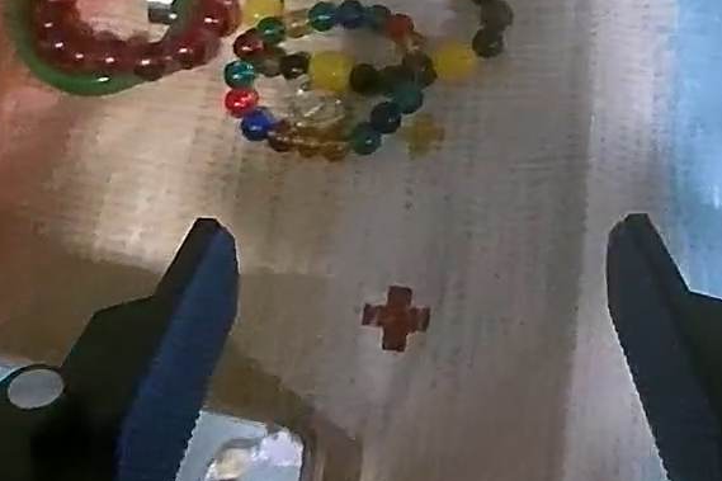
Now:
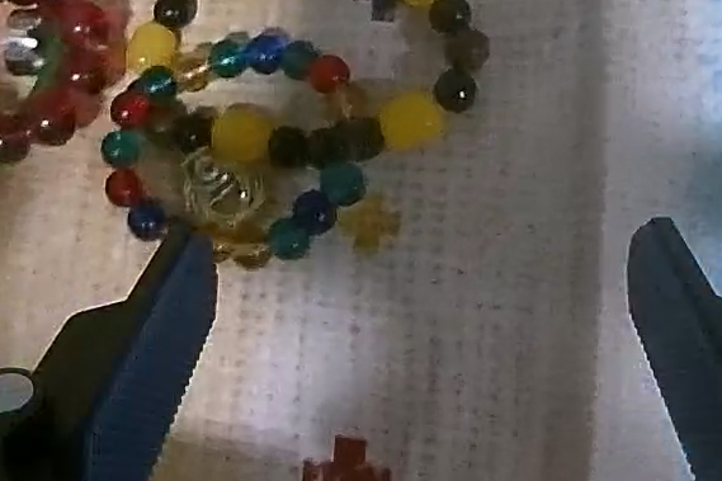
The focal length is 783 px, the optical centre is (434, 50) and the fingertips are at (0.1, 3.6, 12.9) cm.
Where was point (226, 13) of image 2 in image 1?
out of view
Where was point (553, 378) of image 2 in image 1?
[554, 241]
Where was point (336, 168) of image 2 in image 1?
[403, 87]
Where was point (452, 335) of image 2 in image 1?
[481, 207]
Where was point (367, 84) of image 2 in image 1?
[424, 37]
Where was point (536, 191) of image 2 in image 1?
[543, 113]
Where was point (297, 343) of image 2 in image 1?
[365, 214]
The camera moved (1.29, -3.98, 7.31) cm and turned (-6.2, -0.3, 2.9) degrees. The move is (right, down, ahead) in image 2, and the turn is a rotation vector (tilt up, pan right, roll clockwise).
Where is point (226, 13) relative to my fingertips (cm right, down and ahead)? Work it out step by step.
Match in image 1: out of view, so can't triangulate
Depth by eye ~ 19.1 cm
Right of the camera = (x - centre x) * depth / focal length = (226 - 434) * 19.1 / 783 = -5.1 cm
Down from the camera = (y - centre y) * depth / focal length = (13 - 50) * 19.1 / 783 = -0.9 cm
From the fingertips = (right, down, depth) - fingertips = (-5.1, -0.9, 19.1) - (0.1, 3.6, 12.9) = (-5.2, -4.5, 6.2) cm
If I closed now, would that point be between the fingertips? no
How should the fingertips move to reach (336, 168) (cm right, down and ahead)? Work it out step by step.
Match in image 1: (403, 87)
Lens distortion: small
With the camera's turn undone = (403, 87) rotated by (6.2, 0.3, -2.9) degrees = (407, 4)
Shift in y = 4 - 168 = -164 px
Pixels from centre = 4 - 50 = -46 px
Depth = (focal length * move down - pixels from centre * move ahead) / shift = (783 * (-3.98) - (-46) * 7.31) / (-164) = (-3116.34 - (-336.26)) / (-164) = -2780.08 / (-164) = 17.0 cm
Right of the camera = (x - centre x) * depth / focal length = (336 - 434) * 17.0 / 783 = -2.1 cm
Down from the camera = (y - centre y) * depth / focal length = (168 - 50) * 17.0 / 783 = 2.6 cm
From the fingertips = (right, down, depth) - fingertips = (-2.1, 2.6, 17.0) - (0.1, 3.6, 12.9) = (-2.2, -1.0, 4.1) cm
If I closed now, would that point be between the fingertips? no
